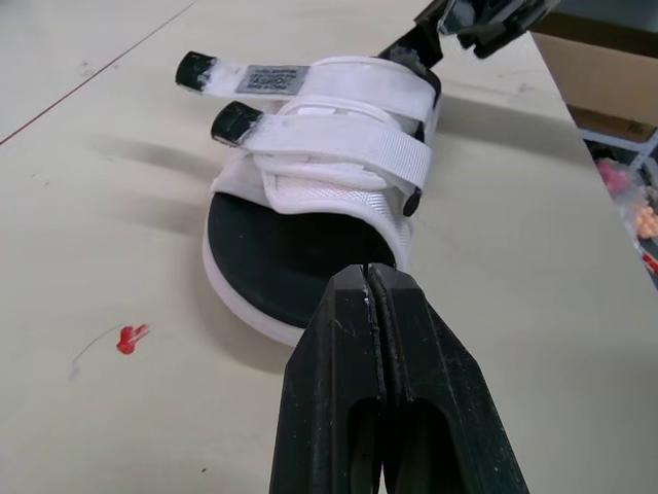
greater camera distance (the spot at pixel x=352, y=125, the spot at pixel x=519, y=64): the spot at pixel x=519, y=64
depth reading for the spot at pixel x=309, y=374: 62 millimetres
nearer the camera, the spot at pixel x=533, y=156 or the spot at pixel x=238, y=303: the spot at pixel x=238, y=303
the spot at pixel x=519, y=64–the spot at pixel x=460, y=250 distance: 322 millimetres
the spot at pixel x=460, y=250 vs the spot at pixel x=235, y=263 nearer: the spot at pixel x=235, y=263
